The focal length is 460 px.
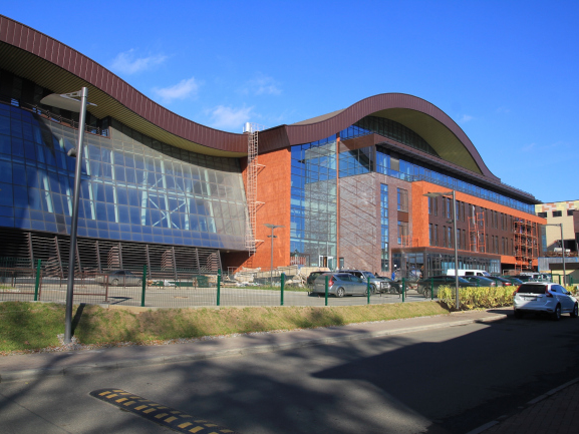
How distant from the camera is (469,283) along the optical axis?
28422mm

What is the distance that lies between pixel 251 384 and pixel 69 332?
536 centimetres

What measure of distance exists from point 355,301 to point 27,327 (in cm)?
1535

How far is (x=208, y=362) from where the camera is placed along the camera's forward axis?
1028 centimetres

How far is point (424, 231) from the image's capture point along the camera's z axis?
5163cm

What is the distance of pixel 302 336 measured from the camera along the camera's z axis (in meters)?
14.2

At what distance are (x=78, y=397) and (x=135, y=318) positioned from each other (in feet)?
18.2

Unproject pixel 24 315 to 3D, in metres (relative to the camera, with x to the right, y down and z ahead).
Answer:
(-6.56, 2.43, 11.22)

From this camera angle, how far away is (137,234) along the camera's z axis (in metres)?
38.8

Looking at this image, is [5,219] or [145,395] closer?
[145,395]

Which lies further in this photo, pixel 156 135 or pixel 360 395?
pixel 156 135

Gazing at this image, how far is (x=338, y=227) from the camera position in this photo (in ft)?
166

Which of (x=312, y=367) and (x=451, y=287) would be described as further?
(x=451, y=287)

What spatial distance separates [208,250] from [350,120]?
21.4 metres

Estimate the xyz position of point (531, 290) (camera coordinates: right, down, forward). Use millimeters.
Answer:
(11199, 3391, 21392)

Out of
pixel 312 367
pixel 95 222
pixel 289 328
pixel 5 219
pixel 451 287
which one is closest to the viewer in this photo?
pixel 312 367

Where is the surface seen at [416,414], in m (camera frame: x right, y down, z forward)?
(1.86, 2.88, 6.70)

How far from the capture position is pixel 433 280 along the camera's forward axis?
94.3 ft

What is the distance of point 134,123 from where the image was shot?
42.1 m

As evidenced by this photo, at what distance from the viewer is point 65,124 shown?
38378 mm

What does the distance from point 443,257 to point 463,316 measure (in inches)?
1232

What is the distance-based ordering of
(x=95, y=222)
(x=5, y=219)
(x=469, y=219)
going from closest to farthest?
(x=5, y=219)
(x=95, y=222)
(x=469, y=219)

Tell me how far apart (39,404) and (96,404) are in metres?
0.86
